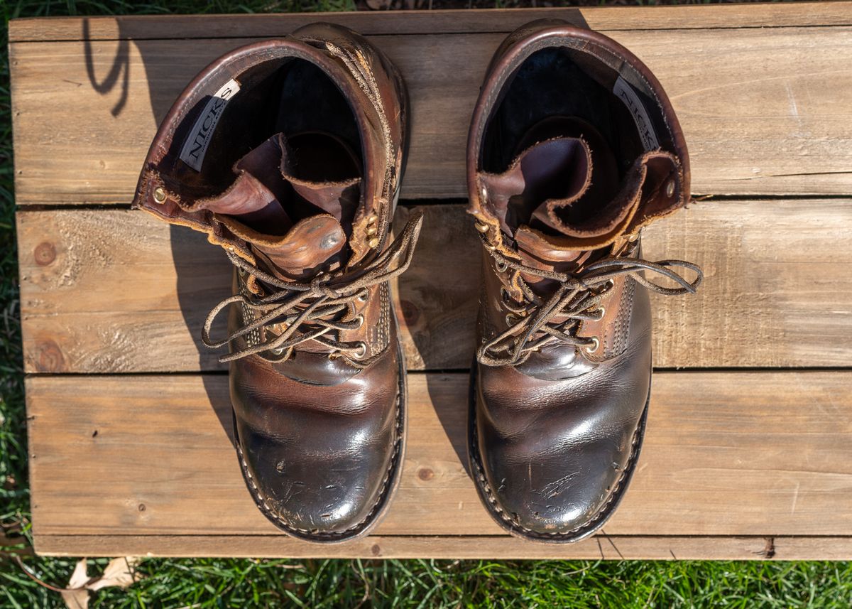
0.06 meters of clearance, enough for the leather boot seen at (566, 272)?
No.

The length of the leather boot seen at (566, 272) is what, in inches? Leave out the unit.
11.8

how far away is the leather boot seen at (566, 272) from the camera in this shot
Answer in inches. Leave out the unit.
19.3

